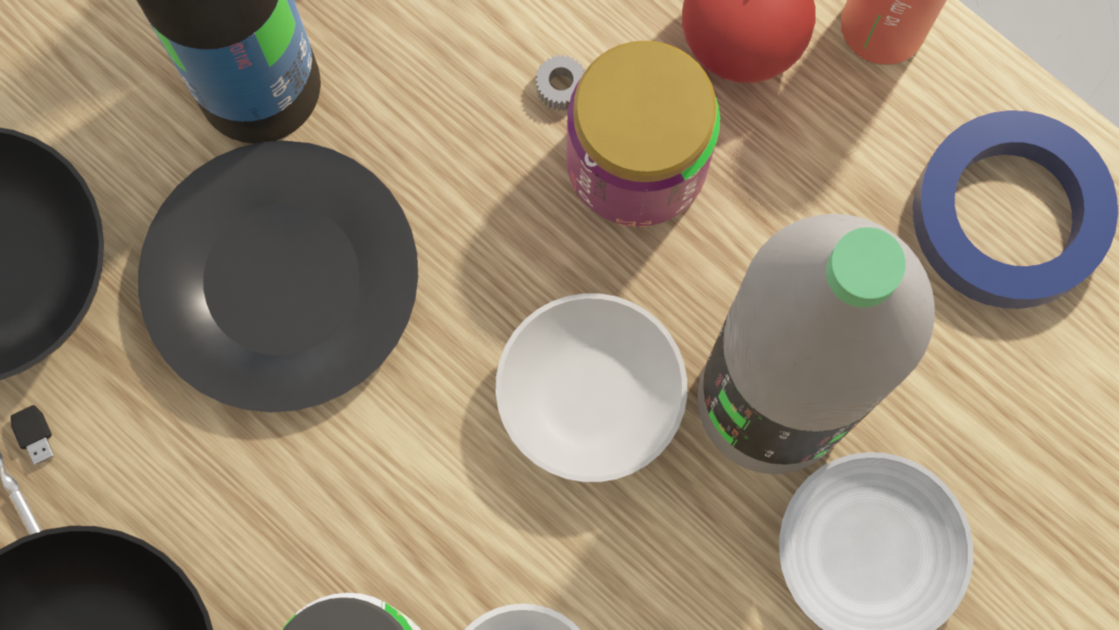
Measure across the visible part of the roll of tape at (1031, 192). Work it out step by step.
Real size ≈ 12.0 cm
Opposite edges: (944, 280), (1085, 138)
Apparent size = √((1085 - 944)² + (280 - 138)²) = 200 px
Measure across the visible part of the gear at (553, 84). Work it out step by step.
Real size ≈ 3.4 cm
Opposite edges: (545, 105), (567, 55)
Apparent size = √((567 - 545)² + (105 - 55)²) = 55 px
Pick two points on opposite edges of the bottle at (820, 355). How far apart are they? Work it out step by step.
Real size ≈ 8.4 cm
Opposite edges: (743, 278), (873, 408)
Apparent size = √((873 - 743)² + (408 - 278)²) = 184 px
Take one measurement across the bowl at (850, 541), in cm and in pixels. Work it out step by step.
Real size ≈ 10.8 cm
Opposite edges: (780, 541), (971, 541)
Apparent size = 971 - 780 = 191 px
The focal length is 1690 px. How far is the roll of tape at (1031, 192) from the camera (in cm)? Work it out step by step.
Depth = focal length × real size / apparent size = 1690 × 12.0 / 200 = 101.4 cm
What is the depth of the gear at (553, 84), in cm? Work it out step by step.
Depth = focal length × real size / apparent size = 1690 × 3.4 / 55 = 104.5 cm
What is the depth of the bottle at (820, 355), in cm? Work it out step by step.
Depth = focal length × real size / apparent size = 1690 × 8.4 / 184 = 77.2 cm
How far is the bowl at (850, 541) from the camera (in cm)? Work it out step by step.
Depth = focal length × real size / apparent size = 1690 × 10.8 / 191 = 95.6 cm
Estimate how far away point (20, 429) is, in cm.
97.4
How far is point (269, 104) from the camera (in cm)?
96.8
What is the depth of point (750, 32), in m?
0.97
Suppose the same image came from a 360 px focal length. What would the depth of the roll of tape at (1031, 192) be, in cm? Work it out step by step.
Depth = focal length × real size / apparent size = 360 × 12.0 / 200 = 21.6 cm
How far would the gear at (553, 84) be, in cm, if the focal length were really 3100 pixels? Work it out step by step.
Depth = focal length × real size / apparent size = 3100 × 3.4 / 55 = 191.6 cm
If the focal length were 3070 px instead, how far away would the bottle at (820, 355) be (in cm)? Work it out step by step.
Depth = focal length × real size / apparent size = 3070 × 8.4 / 184 = 140.2 cm
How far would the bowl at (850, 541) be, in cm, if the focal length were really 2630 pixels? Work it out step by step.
Depth = focal length × real size / apparent size = 2630 × 10.8 / 191 = 148.7 cm
